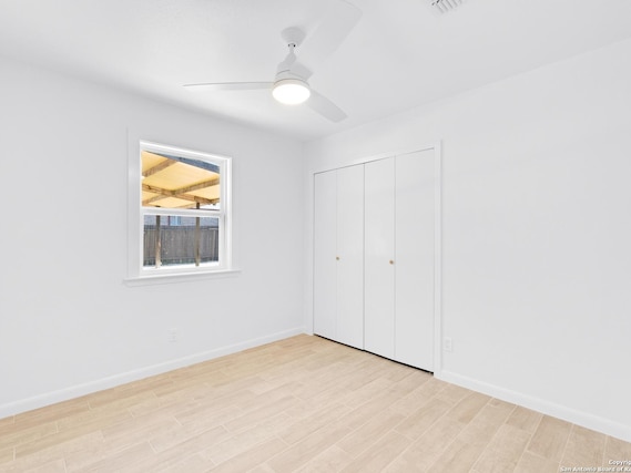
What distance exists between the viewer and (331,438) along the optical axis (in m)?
2.01

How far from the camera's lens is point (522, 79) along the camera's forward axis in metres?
2.46

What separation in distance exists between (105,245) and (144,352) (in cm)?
101

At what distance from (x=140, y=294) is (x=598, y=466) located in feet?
10.9

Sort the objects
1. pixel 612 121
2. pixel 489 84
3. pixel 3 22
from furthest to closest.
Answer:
pixel 489 84 > pixel 612 121 > pixel 3 22

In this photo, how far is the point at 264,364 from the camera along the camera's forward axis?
10.2ft

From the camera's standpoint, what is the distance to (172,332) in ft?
9.67

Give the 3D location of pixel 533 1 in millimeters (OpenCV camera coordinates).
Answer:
(1142, -1235, 1739)

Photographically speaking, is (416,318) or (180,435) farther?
(416,318)

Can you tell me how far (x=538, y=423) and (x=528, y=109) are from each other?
7.26 feet

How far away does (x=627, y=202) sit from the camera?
81.8 inches

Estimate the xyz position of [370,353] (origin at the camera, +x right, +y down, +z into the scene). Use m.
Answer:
(0.58, 1.26, 3.45)

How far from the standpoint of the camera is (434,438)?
6.67 ft

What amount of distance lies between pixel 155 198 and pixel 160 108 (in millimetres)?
836

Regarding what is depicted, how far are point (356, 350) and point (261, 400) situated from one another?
4.66 ft

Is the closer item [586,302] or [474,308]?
[586,302]

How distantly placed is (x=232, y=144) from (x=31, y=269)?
2.08 meters

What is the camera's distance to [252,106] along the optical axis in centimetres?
299

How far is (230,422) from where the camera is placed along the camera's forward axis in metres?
2.14

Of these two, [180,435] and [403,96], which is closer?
[180,435]

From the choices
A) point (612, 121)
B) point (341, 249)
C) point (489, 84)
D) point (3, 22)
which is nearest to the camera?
point (3, 22)

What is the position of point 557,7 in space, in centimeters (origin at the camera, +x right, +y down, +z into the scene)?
(129, -123, 178)

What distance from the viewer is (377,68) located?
2.35 meters
